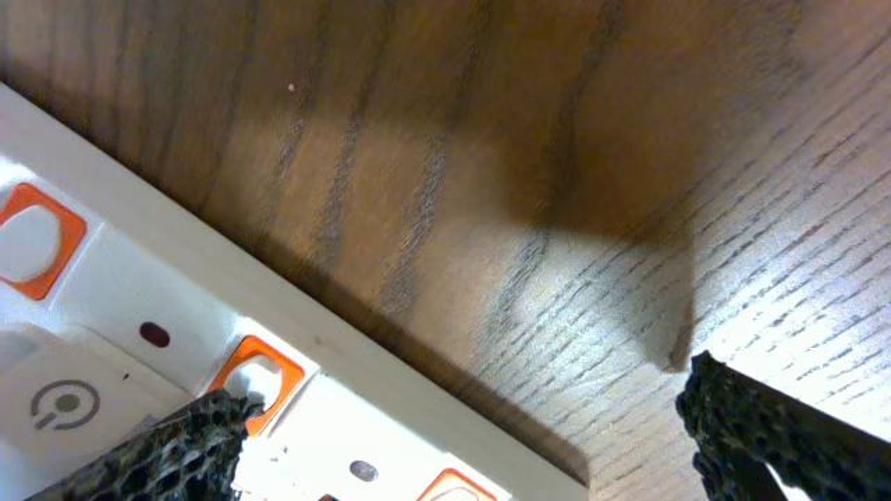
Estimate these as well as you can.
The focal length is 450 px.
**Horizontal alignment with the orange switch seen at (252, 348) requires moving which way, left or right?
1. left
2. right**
1

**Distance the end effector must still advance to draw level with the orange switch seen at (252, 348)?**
0.7 cm.

